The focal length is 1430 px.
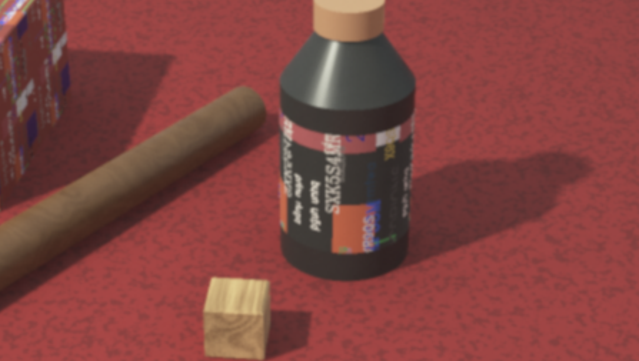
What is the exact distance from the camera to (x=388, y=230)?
636 mm

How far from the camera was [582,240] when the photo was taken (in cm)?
67.4

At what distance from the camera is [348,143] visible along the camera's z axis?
0.607 metres

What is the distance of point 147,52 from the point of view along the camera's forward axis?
852mm
